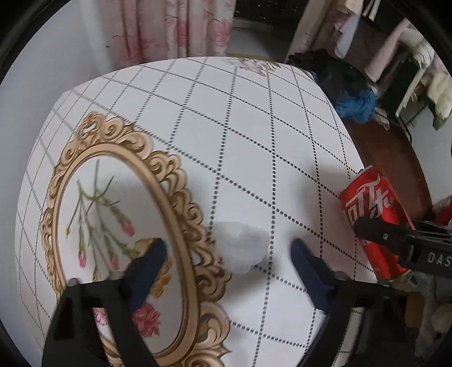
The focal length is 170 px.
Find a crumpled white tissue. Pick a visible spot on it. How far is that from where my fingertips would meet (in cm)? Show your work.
Where the fingertips would meet: pixel (227, 236), depth ≈ 13.1 cm
Crumpled white tissue: pixel (240, 245), depth ≈ 15.0 cm
Ahead = object depth - fingertip depth = 15.0 - 13.1 = 1.9 cm
Right of the fingertips ≈ 1.1 cm
Down from the fingertips ≈ 1.4 cm
Straight-line distance = sqrt(ahead^2 + right^2 + down^2) = sqrt(1.9^2 + 1.1^2 + 1.4^2) = 2.6 cm
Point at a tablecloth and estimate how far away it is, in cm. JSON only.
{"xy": [226, 127], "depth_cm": 19.6}
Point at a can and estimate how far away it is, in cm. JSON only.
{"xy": [373, 198], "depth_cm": 11.5}
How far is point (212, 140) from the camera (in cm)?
18.7
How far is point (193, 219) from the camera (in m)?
0.154
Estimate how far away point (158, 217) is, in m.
0.150
